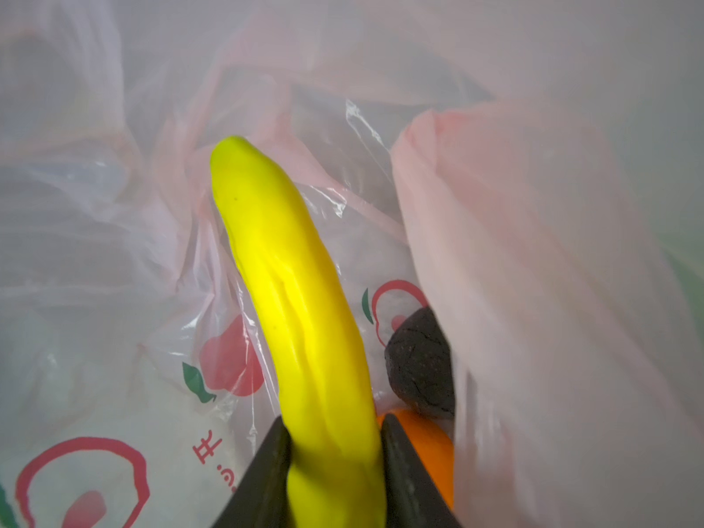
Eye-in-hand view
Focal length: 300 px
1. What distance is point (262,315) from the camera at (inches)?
~3.2 inches
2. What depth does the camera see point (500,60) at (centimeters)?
~25.0 centimeters
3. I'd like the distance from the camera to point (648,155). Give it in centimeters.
~23.0 centimeters
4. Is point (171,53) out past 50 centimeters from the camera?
nope
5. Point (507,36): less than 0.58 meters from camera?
yep
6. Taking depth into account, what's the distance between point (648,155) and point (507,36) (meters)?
~0.139 meters
